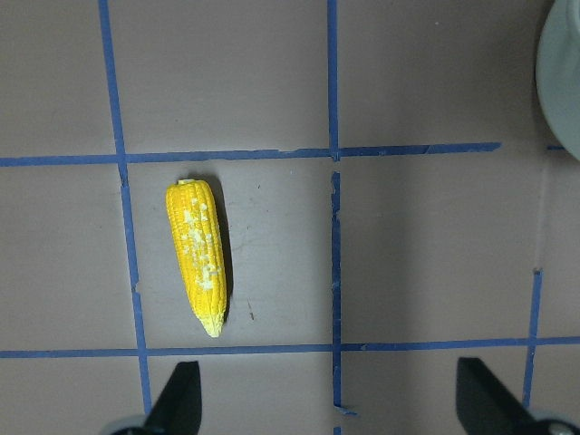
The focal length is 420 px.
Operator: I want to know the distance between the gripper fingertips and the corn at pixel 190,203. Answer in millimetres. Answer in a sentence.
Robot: The corn at pixel 190,203 sits 319 millimeters from the gripper's fingertips.
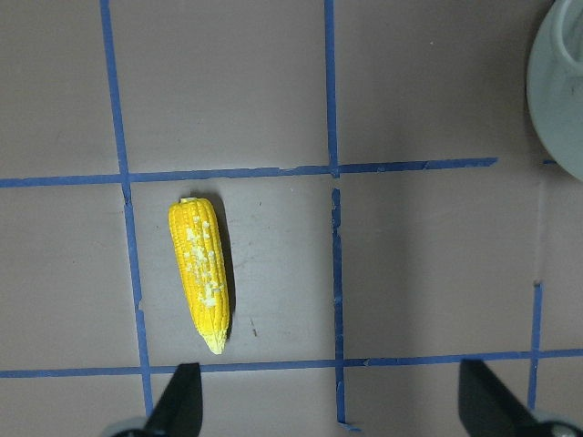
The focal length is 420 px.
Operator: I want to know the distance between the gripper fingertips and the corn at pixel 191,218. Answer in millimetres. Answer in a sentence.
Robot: The corn at pixel 191,218 sits 325 millimeters from the gripper's fingertips.
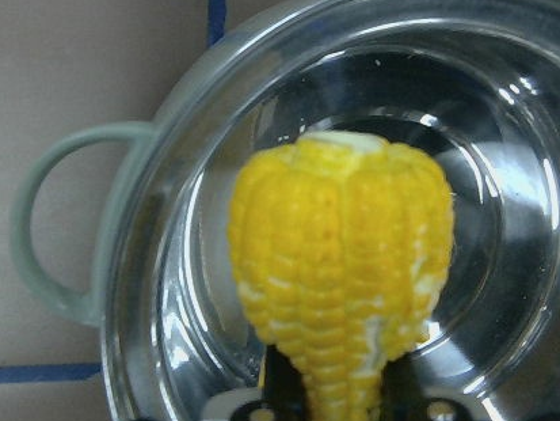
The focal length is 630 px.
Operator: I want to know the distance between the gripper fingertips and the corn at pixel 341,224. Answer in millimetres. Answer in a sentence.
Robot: The corn at pixel 341,224 sits 53 millimeters from the gripper's fingertips.
